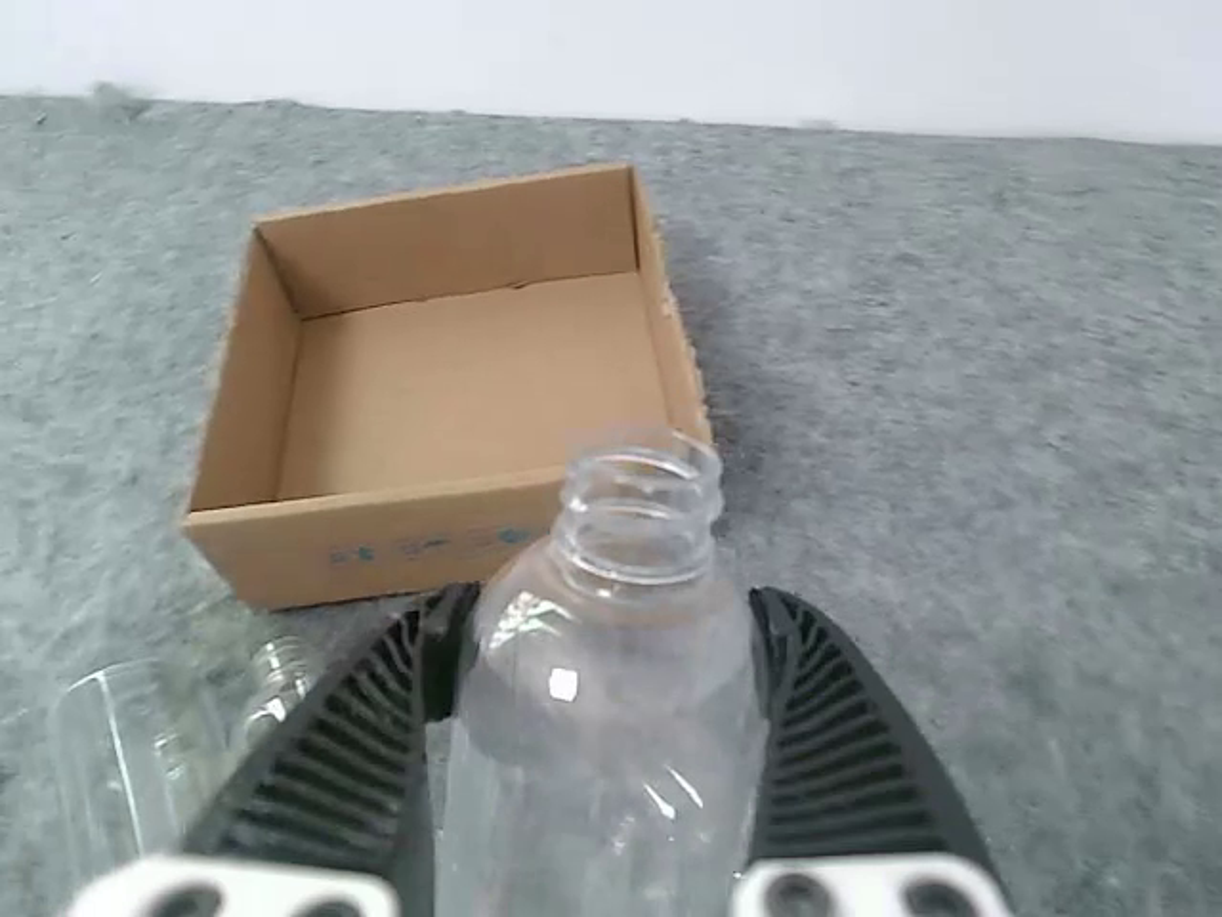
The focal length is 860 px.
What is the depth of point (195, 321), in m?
0.406
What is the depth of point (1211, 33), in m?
0.383
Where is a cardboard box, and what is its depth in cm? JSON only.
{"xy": [430, 342], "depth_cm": 37.6}
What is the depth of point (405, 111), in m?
0.513
